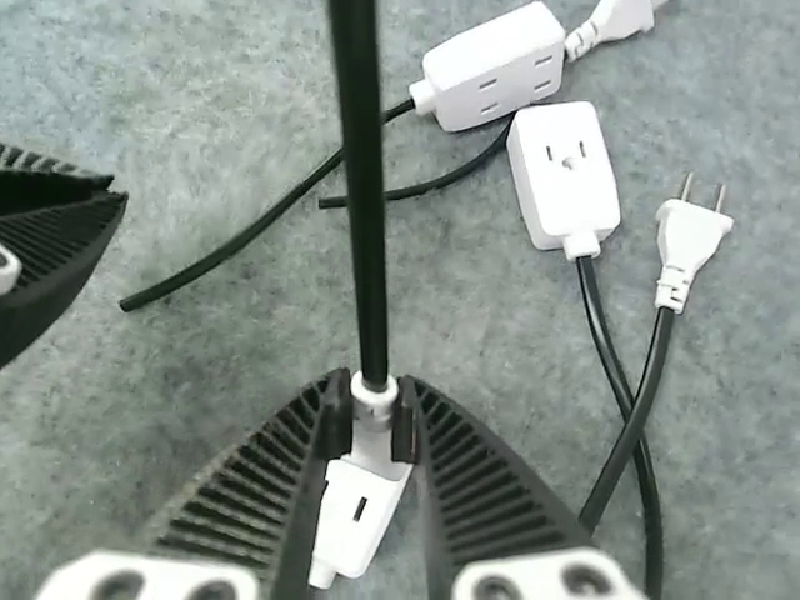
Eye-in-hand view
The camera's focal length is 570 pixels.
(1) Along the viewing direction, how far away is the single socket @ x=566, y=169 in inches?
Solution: 8.0
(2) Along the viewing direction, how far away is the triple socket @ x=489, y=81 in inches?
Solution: 8.0
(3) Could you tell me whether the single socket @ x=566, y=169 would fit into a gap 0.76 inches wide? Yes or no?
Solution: no
